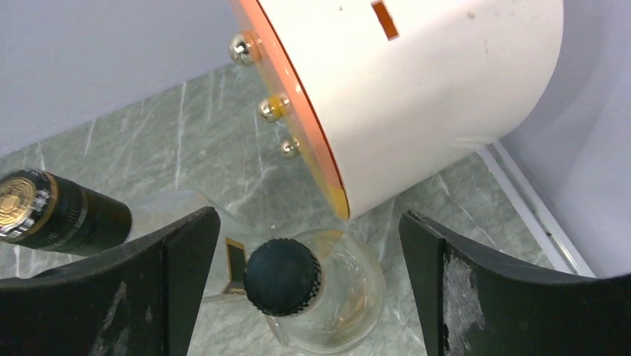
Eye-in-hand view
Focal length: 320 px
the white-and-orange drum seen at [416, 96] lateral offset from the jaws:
2.4 in right
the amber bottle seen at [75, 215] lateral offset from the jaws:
3.6 in left
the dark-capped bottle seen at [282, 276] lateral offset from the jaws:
0.3 in left
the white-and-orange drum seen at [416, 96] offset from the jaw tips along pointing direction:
2.8 in
